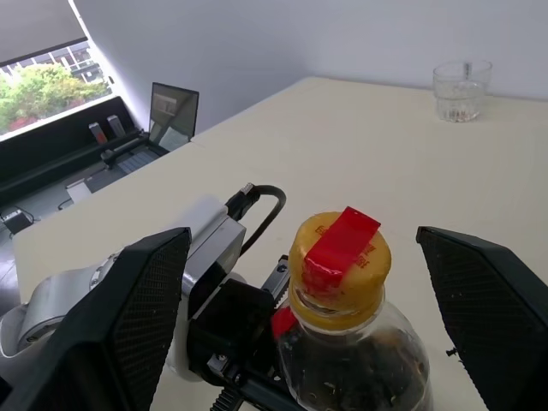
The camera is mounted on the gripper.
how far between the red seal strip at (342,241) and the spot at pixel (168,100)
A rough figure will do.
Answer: ~1028 millimetres
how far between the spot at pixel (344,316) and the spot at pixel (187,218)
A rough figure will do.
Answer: ~108 millimetres
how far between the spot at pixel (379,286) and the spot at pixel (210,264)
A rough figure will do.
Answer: ~94 millimetres
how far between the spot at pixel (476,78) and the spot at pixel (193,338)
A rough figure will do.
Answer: ~568 millimetres
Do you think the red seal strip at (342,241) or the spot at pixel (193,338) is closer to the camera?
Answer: the red seal strip at (342,241)
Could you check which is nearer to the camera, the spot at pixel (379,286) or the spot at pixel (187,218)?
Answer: the spot at pixel (379,286)
